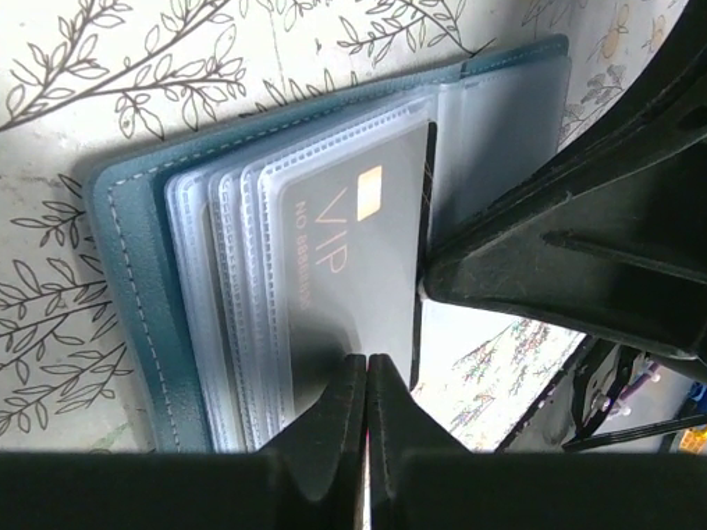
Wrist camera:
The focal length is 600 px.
whether the spot at (240, 405) is farther from the viewer than the spot at (9, 216)
Return JSON.

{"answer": true}

whether the spot at (561, 216) is farther from the viewer than the spot at (189, 75)
Return JSON.

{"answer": true}

whether the spot at (68, 283) is farther from the viewer than the spot at (228, 409)
Return JSON.

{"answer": false}

Is the gap between the camera and the spot at (75, 338) smaller than 20 cm? Return JSON.

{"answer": true}

What is the direct line distance between the spot at (189, 75) and the spot at (240, 405)? (in centimetres) Return JSON.

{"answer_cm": 6.8}

